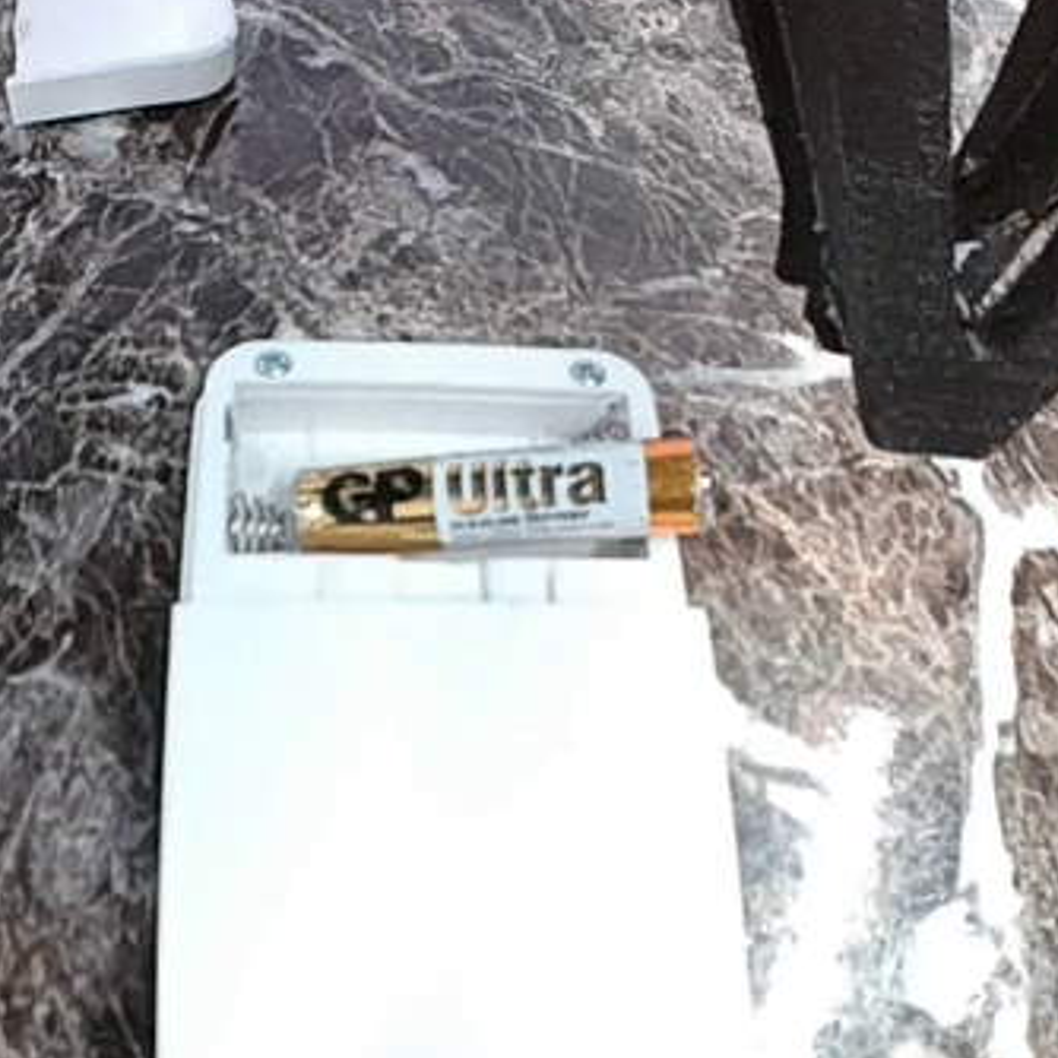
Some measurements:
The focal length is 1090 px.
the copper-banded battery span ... 4.1 cm
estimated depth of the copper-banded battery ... 10.7 cm
